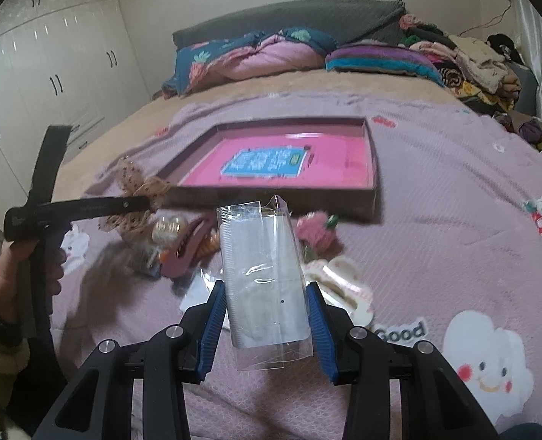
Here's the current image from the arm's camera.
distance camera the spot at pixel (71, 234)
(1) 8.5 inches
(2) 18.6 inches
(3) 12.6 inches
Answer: 3
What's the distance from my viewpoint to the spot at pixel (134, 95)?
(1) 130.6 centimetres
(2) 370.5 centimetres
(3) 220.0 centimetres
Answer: 3
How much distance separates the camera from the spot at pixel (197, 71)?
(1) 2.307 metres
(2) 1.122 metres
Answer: 2
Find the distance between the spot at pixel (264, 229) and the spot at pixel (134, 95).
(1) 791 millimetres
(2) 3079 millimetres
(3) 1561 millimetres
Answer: 2
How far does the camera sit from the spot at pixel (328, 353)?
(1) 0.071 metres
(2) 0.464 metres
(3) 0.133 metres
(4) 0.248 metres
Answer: 1
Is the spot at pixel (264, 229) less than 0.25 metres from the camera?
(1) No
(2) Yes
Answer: 2
